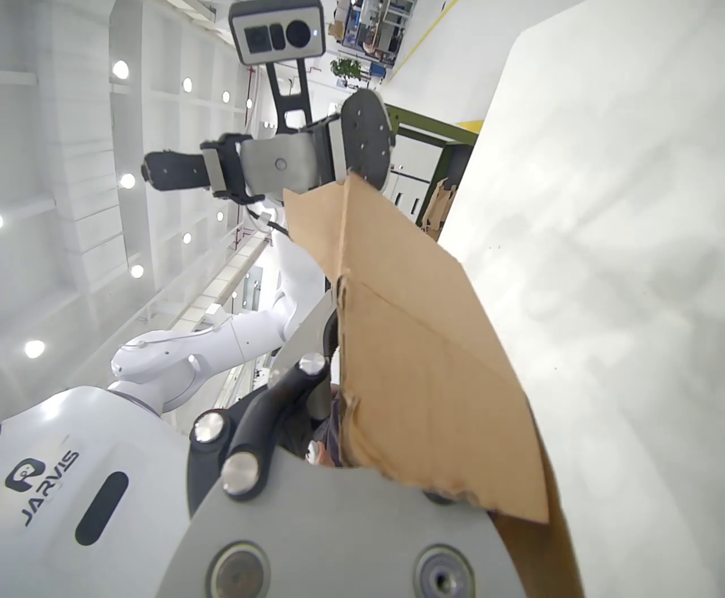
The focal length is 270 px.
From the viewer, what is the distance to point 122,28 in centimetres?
324.0

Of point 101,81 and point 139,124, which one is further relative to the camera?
point 139,124

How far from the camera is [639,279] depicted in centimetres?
21.6

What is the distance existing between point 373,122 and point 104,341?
575.2cm

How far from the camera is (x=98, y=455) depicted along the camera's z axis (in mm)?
261

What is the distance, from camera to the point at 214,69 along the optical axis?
5.123 m

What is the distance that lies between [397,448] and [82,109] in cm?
523.8

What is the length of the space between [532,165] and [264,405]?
464 mm

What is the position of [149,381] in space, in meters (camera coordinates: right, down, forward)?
(-0.335, 0.157, 0.427)

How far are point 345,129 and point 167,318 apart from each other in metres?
6.563

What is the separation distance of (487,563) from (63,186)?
16.808 feet

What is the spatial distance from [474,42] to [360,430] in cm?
273.0

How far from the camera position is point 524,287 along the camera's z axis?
354 millimetres

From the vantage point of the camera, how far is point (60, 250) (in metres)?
3.440

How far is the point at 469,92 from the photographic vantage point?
72.09 inches

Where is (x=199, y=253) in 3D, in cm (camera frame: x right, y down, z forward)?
(-359.3, -75.4, 620.8)

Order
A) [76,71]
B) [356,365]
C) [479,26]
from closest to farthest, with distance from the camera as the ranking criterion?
[356,365] → [479,26] → [76,71]

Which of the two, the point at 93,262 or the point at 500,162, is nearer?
the point at 500,162

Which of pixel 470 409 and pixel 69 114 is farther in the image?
pixel 69 114

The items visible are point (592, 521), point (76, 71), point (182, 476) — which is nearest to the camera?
point (592, 521)

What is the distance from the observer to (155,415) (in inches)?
14.43

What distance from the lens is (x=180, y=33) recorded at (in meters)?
4.082

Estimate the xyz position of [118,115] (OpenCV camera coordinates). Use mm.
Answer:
(-3496, -2533, 3727)
